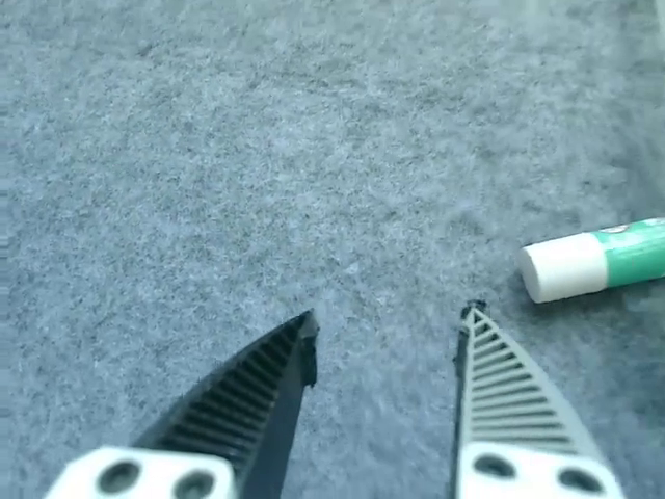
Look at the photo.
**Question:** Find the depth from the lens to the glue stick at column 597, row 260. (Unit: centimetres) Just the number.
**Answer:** 15.3

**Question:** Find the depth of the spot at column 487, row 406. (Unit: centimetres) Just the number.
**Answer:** 9.0

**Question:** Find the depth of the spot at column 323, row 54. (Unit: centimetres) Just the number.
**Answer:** 22.0

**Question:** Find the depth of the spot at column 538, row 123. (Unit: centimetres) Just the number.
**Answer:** 19.0

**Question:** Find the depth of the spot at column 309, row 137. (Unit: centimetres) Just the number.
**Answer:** 20.8

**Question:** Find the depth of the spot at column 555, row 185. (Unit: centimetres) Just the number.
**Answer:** 18.1

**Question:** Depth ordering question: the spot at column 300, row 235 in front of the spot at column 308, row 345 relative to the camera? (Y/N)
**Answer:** N.

